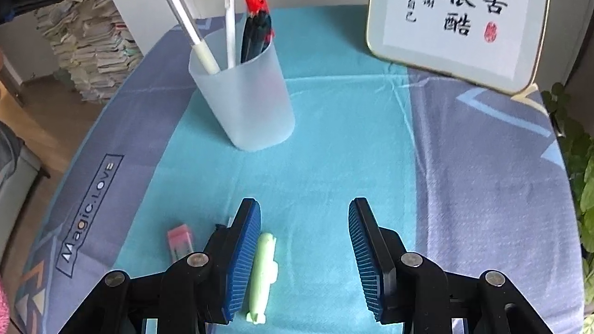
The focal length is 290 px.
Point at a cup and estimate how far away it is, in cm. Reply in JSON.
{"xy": [247, 98], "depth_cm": 21.8}
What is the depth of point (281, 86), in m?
0.229
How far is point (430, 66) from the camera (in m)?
0.281
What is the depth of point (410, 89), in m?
0.274
